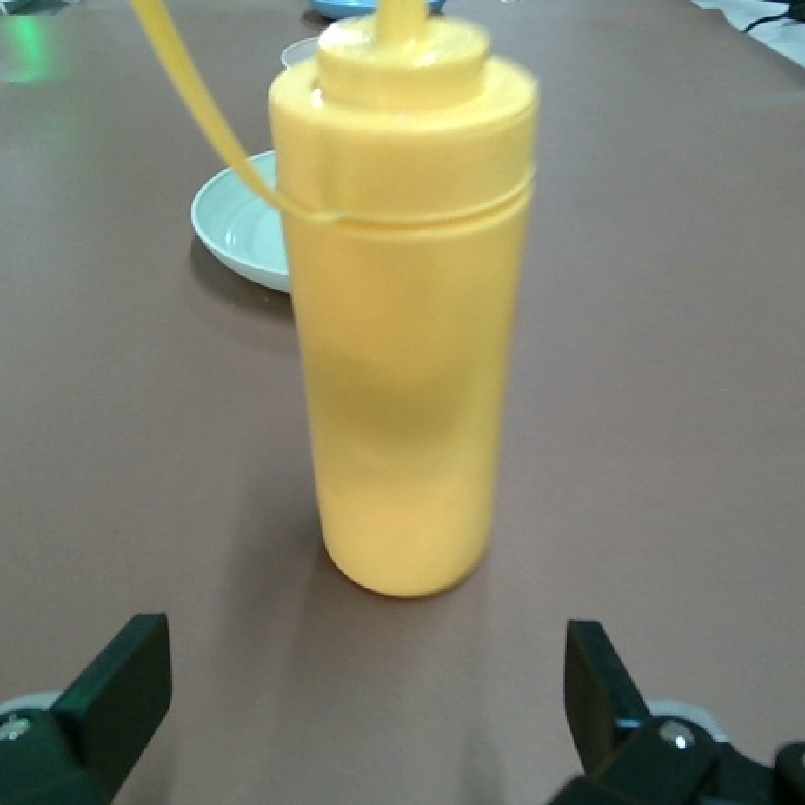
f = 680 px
Suppose a fan blew on the plate at pixel (237, 226) from the side that faces away from the centre of the picture. Which way would it get pushed, left or right?
Right.
Imagine arms parked at each side of the frame. Which arm, left or right, would need to stretch more to reach the plate at pixel (237, 226)?
Right.
